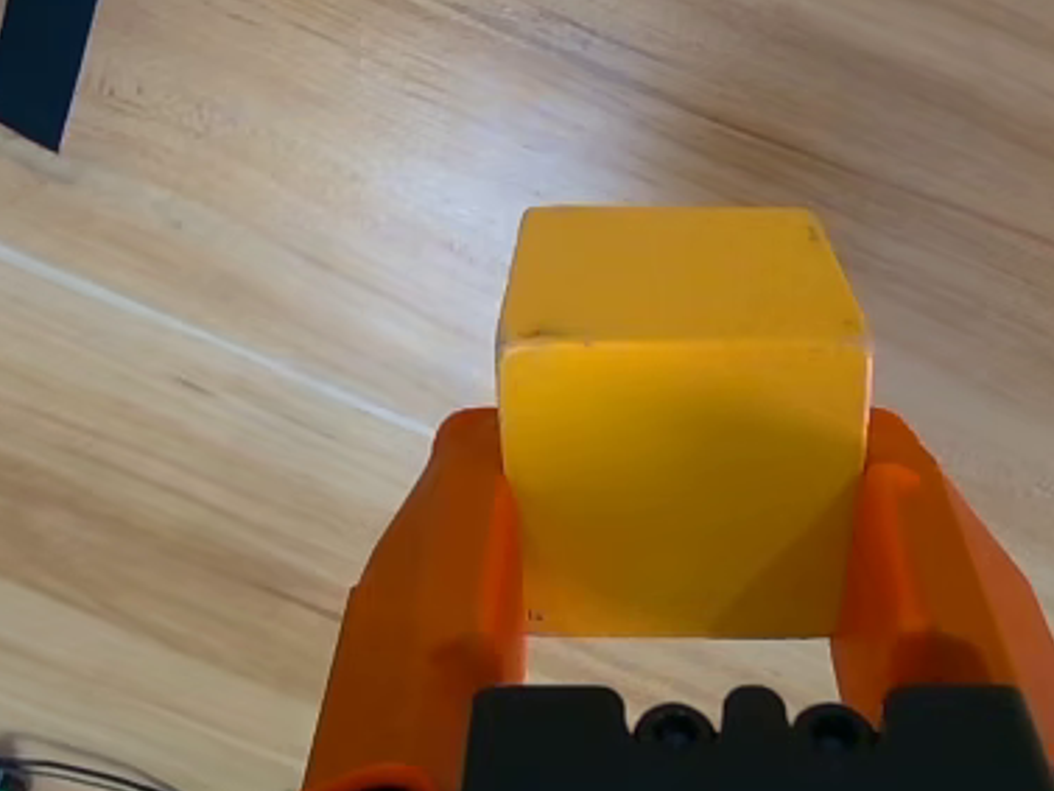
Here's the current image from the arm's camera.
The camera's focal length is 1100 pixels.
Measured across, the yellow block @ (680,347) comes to 0.040m.
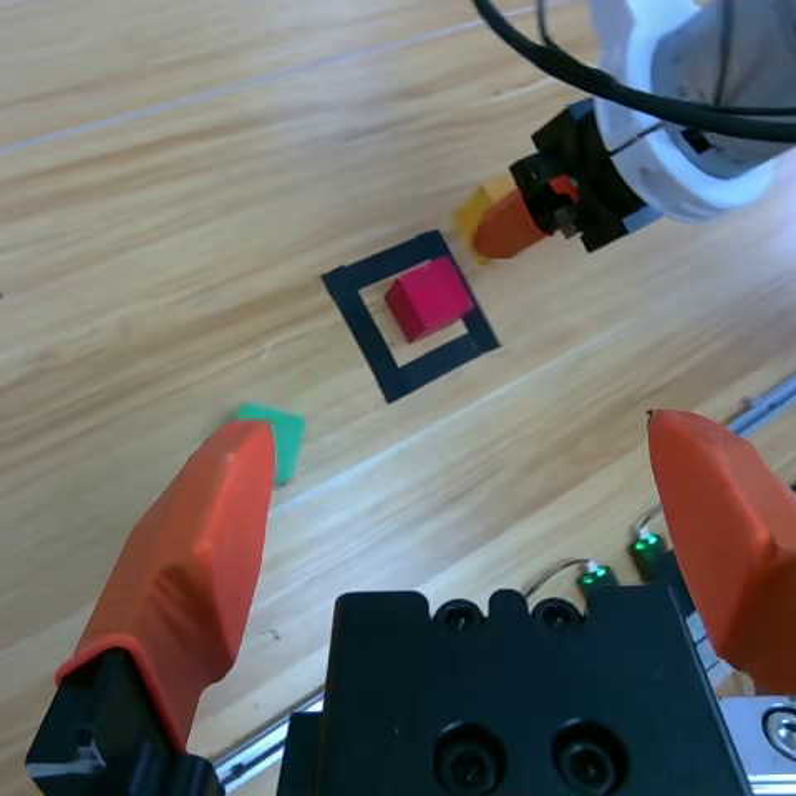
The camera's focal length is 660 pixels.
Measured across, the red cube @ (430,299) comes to 0.052m.
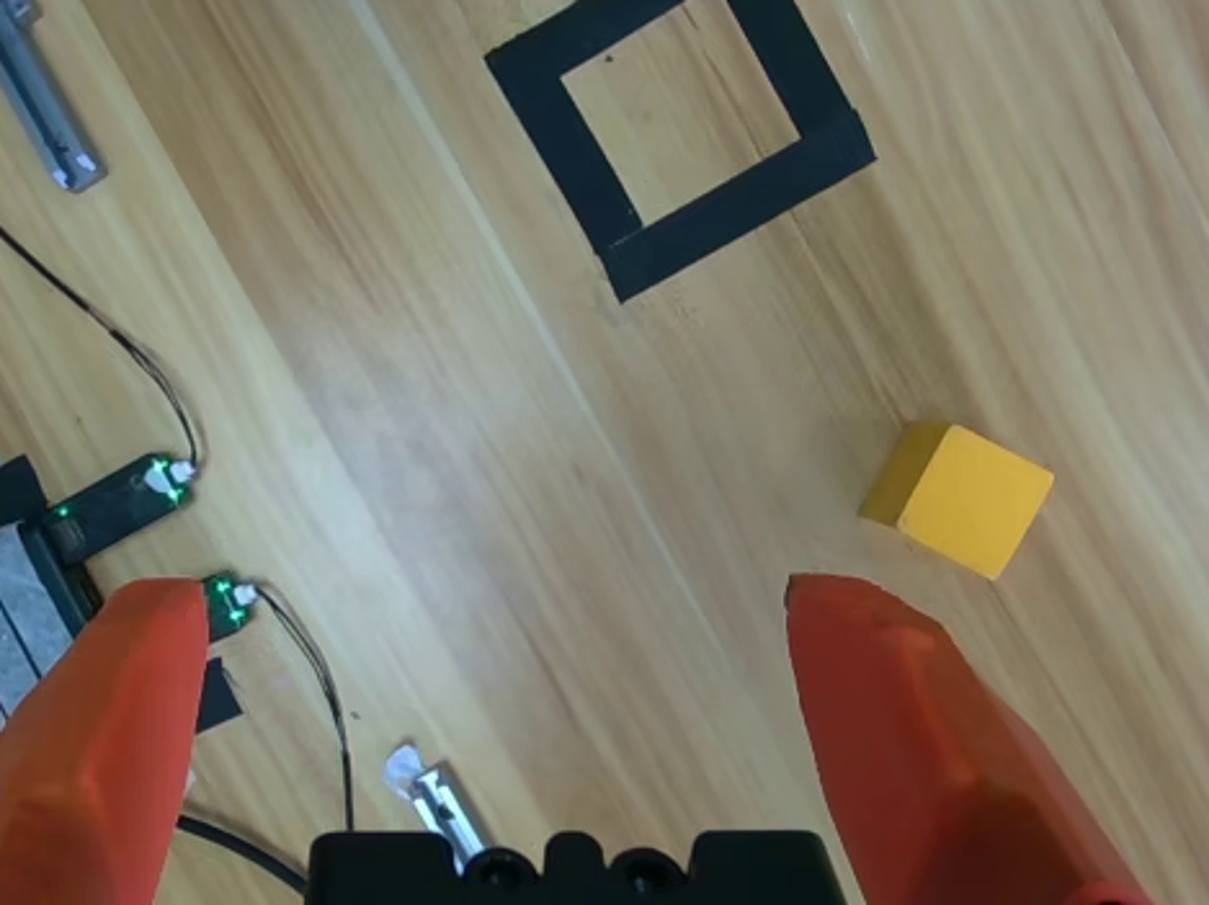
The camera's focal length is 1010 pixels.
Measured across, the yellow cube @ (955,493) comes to 0.050m.
